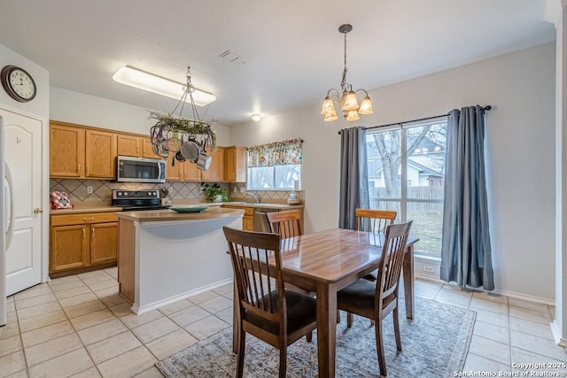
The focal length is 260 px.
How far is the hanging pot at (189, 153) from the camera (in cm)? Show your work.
Endpoints: (194, 141), (186, 160)
True size ~ 20.9 cm
Apparent size = sqrt((194 - 186)**2 + (160 - 141)**2) = 21 px
Depth = focal length * true size / apparent size = 260 * 20.9 / 21 = 258.8 cm
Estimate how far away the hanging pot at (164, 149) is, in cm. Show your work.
Endpoints: (161, 142), (166, 158)
True size ~ 16.5 cm
Apparent size = sqrt((166 - 161)**2 + (158 - 142)**2) = 17 px
Depth = focal length * true size / apparent size = 260 * 16.5 / 17 = 252.4 cm
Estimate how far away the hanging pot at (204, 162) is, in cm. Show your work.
Endpoints: (207, 153), (200, 169)
True size ~ 17.8 cm
Apparent size = sqrt((207 - 200)**2 + (169 - 153)**2) = 17 px
Depth = focal length * true size / apparent size = 260 * 17.8 / 17 = 272.2 cm
